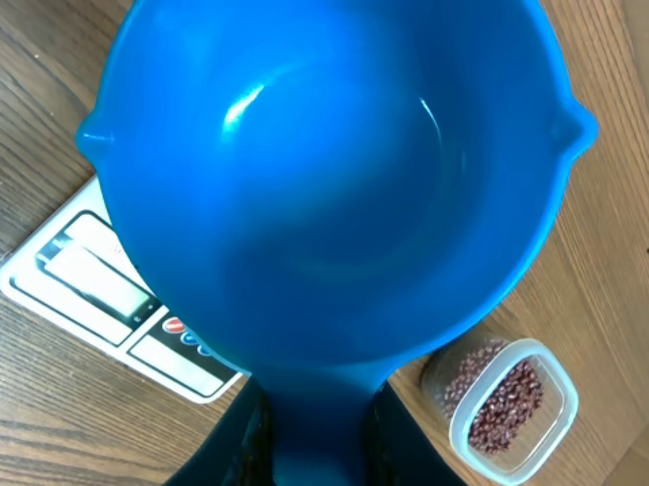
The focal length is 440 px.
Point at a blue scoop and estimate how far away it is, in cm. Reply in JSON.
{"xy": [333, 142], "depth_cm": 11.2}
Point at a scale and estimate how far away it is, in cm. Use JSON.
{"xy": [69, 276], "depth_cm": 23.0}
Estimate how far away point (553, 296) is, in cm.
48.7
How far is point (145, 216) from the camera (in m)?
0.09
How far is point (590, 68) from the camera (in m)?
0.40
